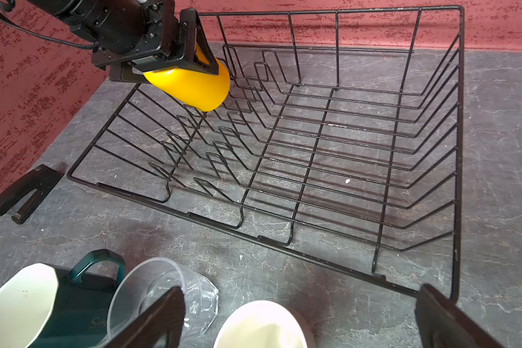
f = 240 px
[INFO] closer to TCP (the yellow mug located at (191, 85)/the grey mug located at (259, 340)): The grey mug.
